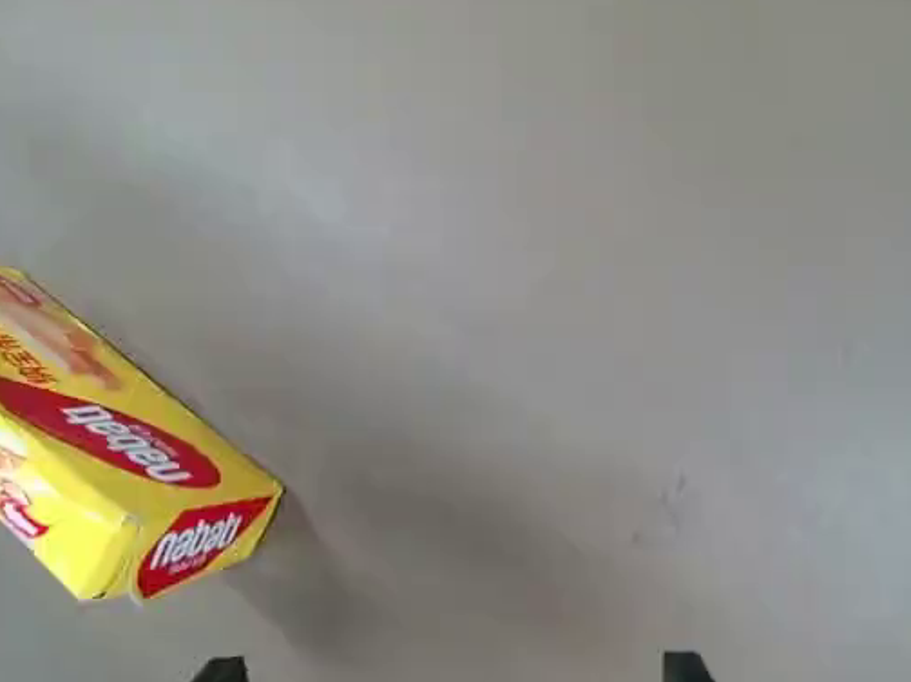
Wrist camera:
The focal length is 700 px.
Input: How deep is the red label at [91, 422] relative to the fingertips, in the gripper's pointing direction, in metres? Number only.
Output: 0.13
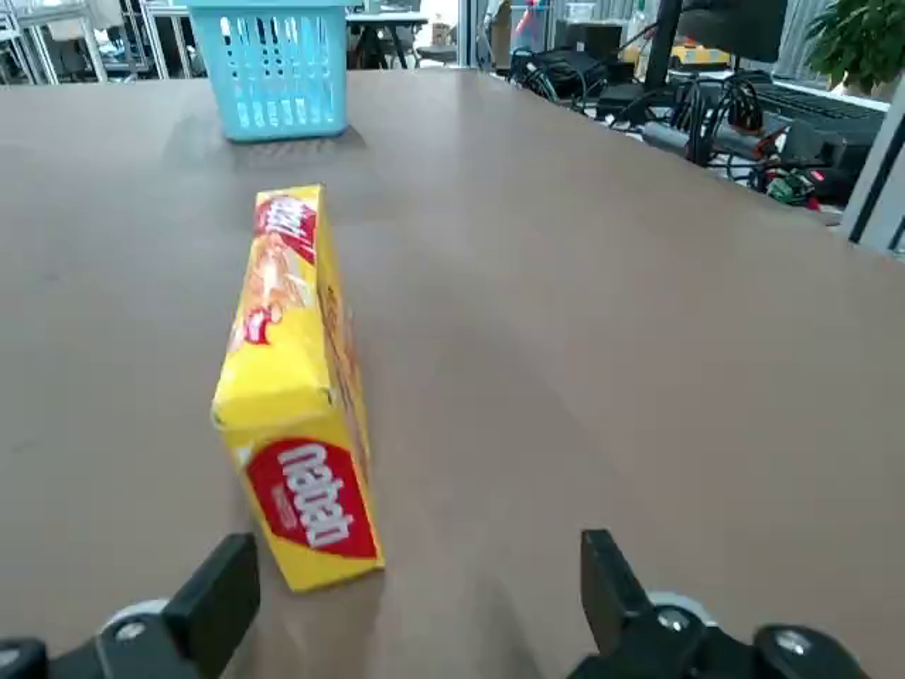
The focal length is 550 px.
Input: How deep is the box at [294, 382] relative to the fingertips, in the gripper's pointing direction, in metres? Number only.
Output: 0.01
